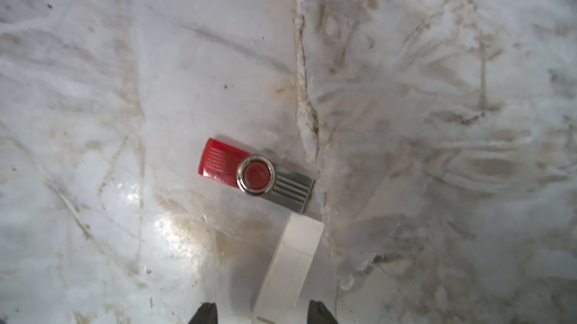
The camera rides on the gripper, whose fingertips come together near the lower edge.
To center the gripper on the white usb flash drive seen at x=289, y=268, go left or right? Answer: right
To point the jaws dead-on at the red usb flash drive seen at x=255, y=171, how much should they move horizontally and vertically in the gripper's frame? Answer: 0.5 centimeters left, 4.9 centimeters up
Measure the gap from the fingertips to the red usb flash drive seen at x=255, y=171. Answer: approximately 5.8 centimeters
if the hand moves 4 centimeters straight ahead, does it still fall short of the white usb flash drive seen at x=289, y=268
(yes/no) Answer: no
